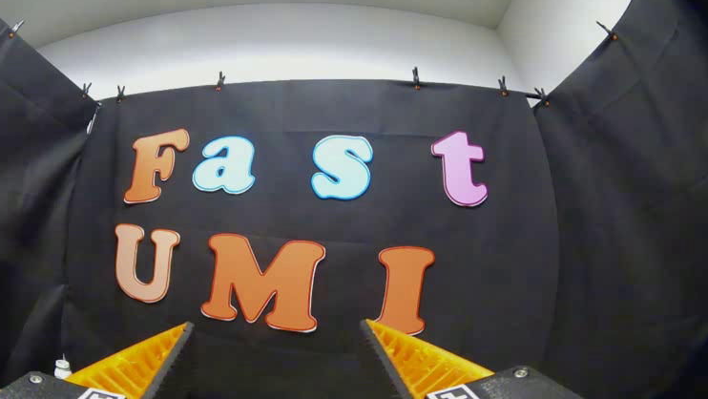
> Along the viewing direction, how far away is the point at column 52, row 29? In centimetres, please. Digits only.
120.0
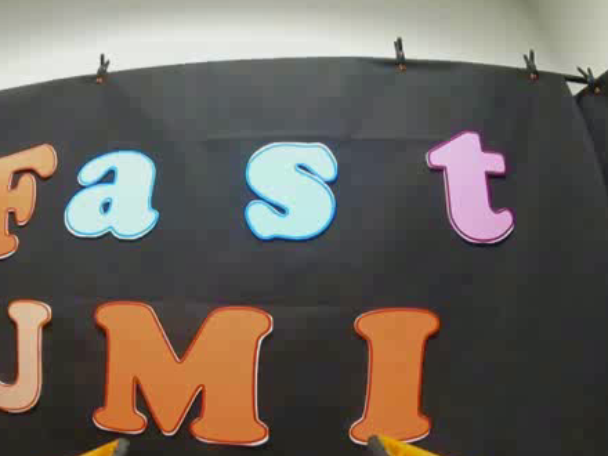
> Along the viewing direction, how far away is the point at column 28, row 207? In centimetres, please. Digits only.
84.7
